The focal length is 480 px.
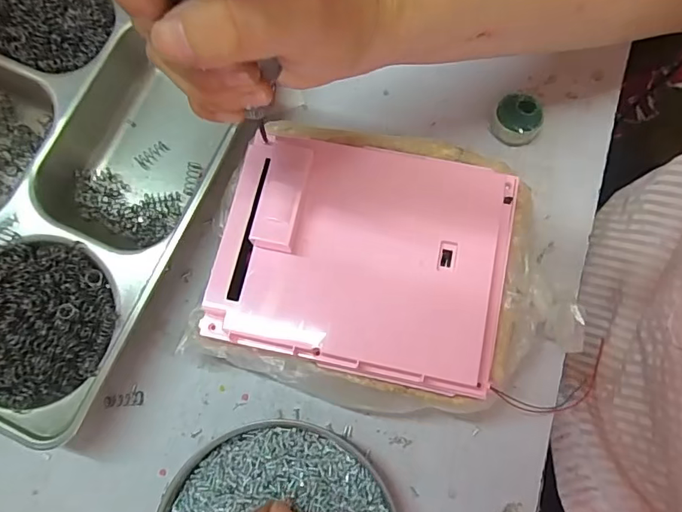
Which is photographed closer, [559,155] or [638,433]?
[638,433]

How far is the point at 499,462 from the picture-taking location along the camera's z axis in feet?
0.955

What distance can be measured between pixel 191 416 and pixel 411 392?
0.141 m

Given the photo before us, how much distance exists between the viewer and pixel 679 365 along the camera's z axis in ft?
0.782

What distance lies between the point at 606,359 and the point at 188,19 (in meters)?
0.337

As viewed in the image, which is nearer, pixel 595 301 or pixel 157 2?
pixel 157 2

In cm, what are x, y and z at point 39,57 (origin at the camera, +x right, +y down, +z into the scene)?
(-20.2, -13.3, 32.2)

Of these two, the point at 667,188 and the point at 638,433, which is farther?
the point at 667,188

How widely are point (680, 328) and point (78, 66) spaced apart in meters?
0.388

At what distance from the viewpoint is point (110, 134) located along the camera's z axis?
346 millimetres

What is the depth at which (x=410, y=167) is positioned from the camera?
0.276m

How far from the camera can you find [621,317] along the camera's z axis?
334 millimetres

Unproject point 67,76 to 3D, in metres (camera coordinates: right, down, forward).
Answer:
(-0.179, -0.118, 0.315)

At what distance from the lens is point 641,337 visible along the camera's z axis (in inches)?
11.60

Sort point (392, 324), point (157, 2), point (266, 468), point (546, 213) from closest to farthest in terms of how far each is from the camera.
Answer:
point (157, 2)
point (392, 324)
point (266, 468)
point (546, 213)

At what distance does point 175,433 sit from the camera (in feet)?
0.984

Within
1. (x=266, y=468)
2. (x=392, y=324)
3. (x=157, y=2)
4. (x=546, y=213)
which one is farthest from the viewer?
(x=546, y=213)

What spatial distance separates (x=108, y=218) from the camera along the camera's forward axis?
32.6 cm

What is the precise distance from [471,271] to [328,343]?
0.087 metres

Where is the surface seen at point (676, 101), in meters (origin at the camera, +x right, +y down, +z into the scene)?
(0.465, -0.213, 0.666)

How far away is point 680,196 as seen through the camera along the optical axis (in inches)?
12.70

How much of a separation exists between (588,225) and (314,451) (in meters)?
0.229

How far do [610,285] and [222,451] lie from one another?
11.23 inches
